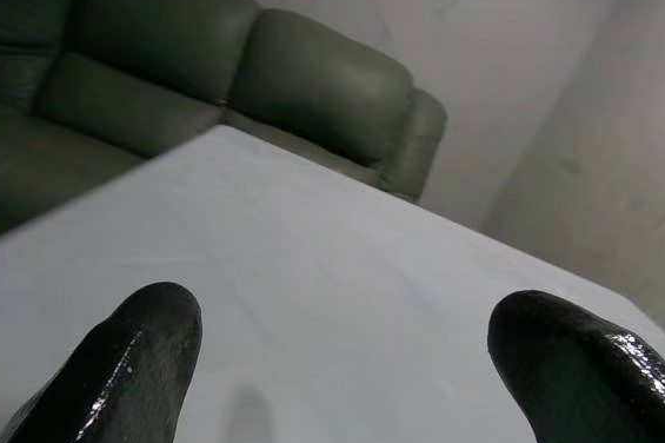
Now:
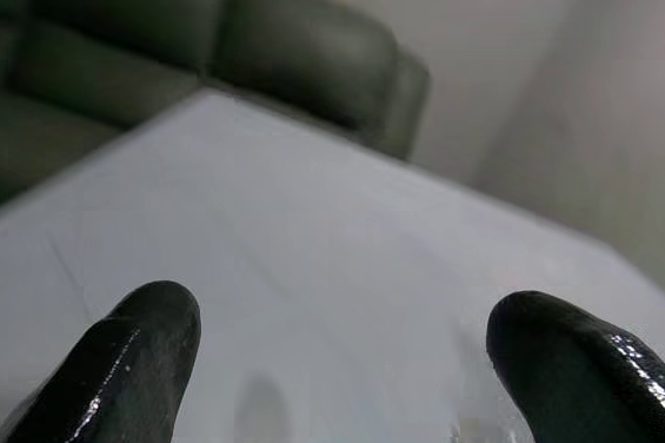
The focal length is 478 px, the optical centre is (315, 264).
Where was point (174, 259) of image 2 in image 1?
hidden
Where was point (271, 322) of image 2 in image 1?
[252, 374]
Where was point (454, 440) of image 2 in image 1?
out of view
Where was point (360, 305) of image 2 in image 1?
[352, 357]
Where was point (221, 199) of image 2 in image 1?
[218, 238]
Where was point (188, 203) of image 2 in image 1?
[183, 241]
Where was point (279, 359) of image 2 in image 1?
[256, 417]
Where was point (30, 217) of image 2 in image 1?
[13, 253]
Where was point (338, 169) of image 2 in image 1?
[345, 207]
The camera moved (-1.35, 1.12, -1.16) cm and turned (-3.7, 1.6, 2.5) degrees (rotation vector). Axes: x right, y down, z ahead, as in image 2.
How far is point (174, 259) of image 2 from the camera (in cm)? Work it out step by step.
Match in image 1: hidden, so can't triangulate
Depth ≈ 28.6 cm
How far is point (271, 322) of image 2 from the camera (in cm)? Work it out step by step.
Match in image 1: (252, 374)
Lens distortion: small
Corrected for the turn = (252, 374) rotated by (3.7, -1.6, -2.5) degrees = (243, 345)
Disparity in x = 243 - 271 = -28 px
Pixels from centre = 243 - 315 = -72 px
Depth = (focal length · move right - pixels from centre · move ahead) / disparity = (478 · (-1.35) - (-72) · (-1.16)) / (-28) = (-645.3 - 83.52) / (-28) = -728.82 / (-28) = 26.0 cm
